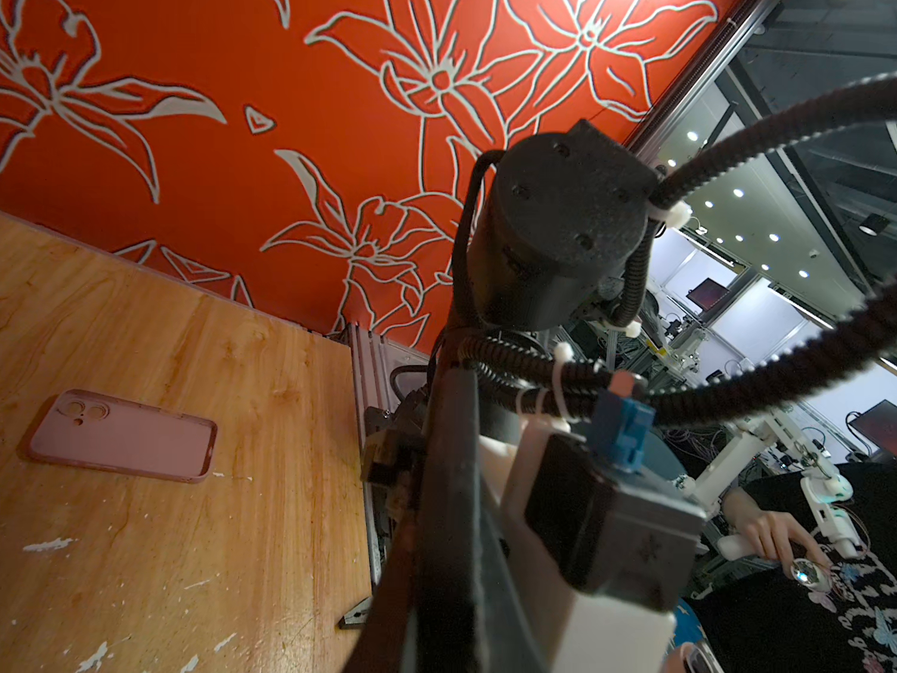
(1) Range to the pink phone case?
[A] 406 millimeters [B] 887 millimeters
Solution: A
(2) Is the width of the pink phone case above 30 millimeters?
[A] Yes [B] No
Solution: A
